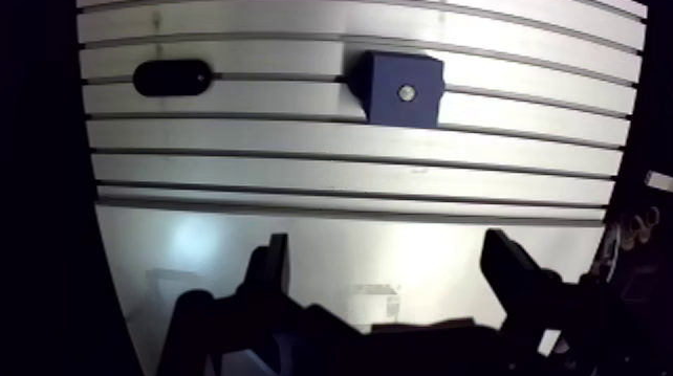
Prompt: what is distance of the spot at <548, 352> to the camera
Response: 66.4 centimeters

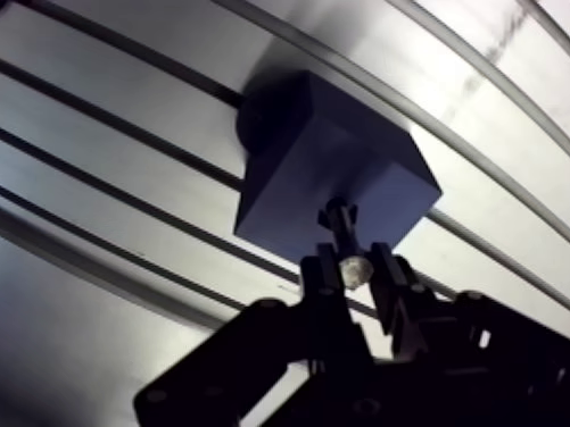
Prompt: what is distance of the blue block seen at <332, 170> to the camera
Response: 19.4 centimeters

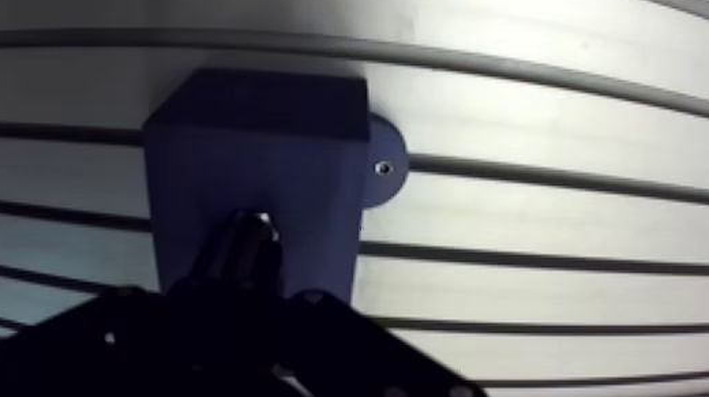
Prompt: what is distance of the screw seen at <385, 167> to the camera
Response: 23.6 centimeters

